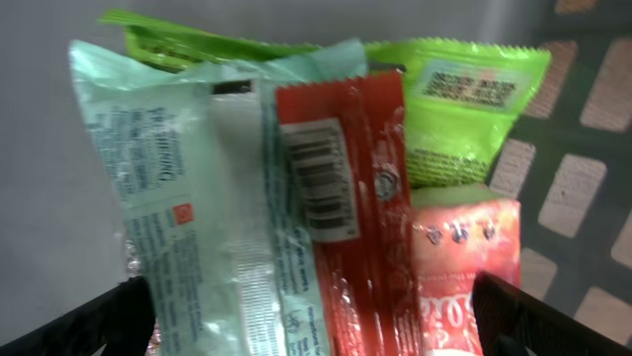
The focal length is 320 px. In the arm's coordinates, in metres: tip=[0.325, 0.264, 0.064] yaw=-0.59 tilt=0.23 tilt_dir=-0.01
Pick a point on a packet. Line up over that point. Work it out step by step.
Packet: pixel (341, 117)
Going straight down, the gripper lands at: (314, 292)
Error right in the picture ~ 0.006 m
Error up in the picture ~ 0.052 m
Picture right, in the arm's axes = (cos(yaw), sin(yaw)) = (cos(-0.59), sin(-0.59)) = (0.831, -0.556)
Picture up, in the arm's axes = (-sin(yaw), cos(yaw)) = (0.556, 0.831)
Move = error right * picture right + error up * picture up = 0.006 * (0.831, -0.556) + 0.052 * (0.556, 0.831) = (0.034, 0.040) m
Goal = tip + move = (0.325, 0.264) + (0.034, 0.040) = (0.359, 0.304) m
Length of the move = sqrt(0.034**2 + 0.040**2) = 0.052 m
Lined up before moving (within 0.02 m)? 0.052 >= 0.02, so no
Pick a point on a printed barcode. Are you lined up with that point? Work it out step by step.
Printed barcode: pixel (314, 138)
Going straight down, the gripper lands at: (314, 292)
Error right in the picture ~ -0.001 m
Error up in the picture ~ 0.046 m
Picture right, in the arm's axes = (cos(yaw), sin(yaw)) = (cos(-0.59), sin(-0.59)) = (0.831, -0.556)
Picture up, in the arm's axes = (-sin(yaw), cos(yaw)) = (0.556, 0.831)
Move = error right * picture right + error up * picture up = -0.001 * (0.831, -0.556) + 0.046 * (0.556, 0.831) = (0.025, 0.039) m
Goal = tip + move = (0.325, 0.264) + (0.025, 0.039) = (0.350, 0.303) m
Length of the move = sqrt(0.025**2 + 0.039**2) = 0.046 m
Lined up (within 0.02 m)? 0.046 >= 0.02, so no
